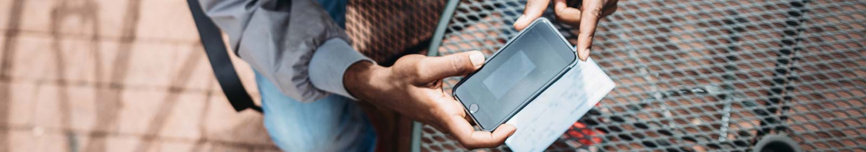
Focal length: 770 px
What is the depth value of the black phone case?
Answer: 85.5 cm
Checking: how far is the shirt cuff from my camera right now?
Answer: 98.7 cm
Camera distance of the smartphone?
Answer: 85.8 cm
